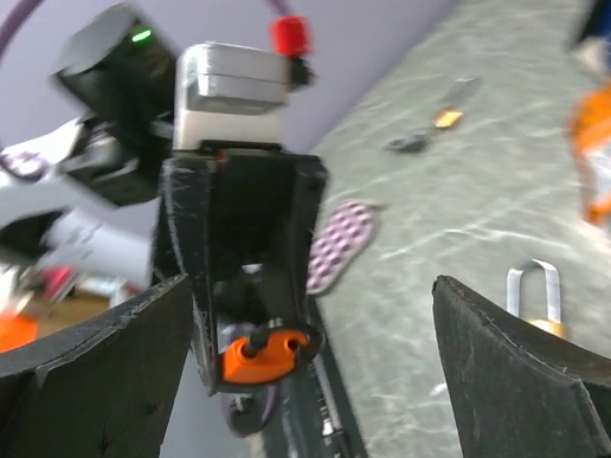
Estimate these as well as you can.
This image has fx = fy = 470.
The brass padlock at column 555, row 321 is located 380mm from the end effector's fingertips.
